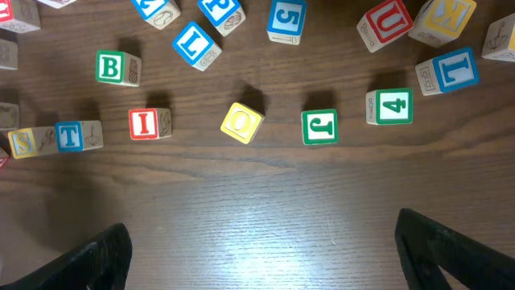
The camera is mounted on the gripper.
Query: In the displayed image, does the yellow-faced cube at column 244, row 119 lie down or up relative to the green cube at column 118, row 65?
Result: down
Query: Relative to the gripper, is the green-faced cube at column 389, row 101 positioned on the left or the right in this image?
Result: right
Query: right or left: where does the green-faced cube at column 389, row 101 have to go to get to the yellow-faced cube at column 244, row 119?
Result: left
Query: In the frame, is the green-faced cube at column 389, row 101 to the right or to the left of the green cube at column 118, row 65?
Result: right
